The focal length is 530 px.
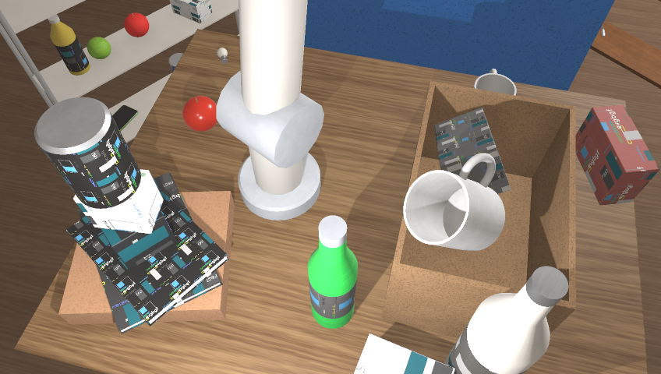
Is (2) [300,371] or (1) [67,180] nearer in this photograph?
(1) [67,180]

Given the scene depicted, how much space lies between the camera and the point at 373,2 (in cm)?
133.4

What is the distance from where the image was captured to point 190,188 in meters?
0.863

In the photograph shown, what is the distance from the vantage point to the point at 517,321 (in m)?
0.495

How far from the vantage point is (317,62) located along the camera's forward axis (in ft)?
3.353

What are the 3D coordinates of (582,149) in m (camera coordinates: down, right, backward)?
(-0.061, 0.415, -0.876)

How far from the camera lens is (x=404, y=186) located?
863 millimetres

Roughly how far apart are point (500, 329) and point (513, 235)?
1.066 ft

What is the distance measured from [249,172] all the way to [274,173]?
8.4cm

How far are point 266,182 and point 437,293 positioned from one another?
12.10 inches

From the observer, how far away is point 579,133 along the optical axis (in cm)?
88.0

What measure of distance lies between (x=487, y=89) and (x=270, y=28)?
18.80 inches

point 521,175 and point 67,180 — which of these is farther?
point 521,175

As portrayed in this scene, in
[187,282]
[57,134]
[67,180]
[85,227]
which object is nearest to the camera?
[57,134]

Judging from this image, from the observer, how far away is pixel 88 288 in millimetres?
722

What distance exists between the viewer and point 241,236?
2.670 ft

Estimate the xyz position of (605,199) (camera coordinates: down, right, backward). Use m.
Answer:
(0.019, 0.426, -0.826)
